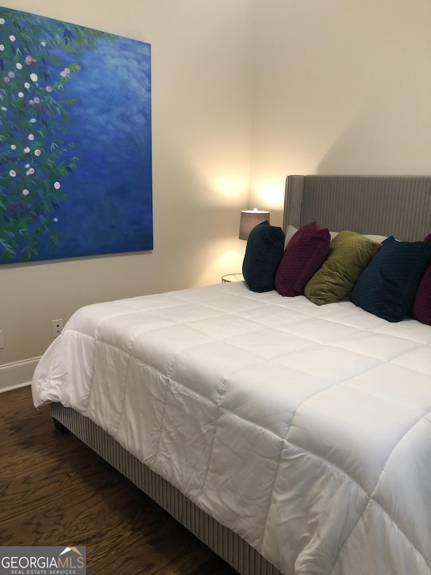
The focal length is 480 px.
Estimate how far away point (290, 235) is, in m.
3.191
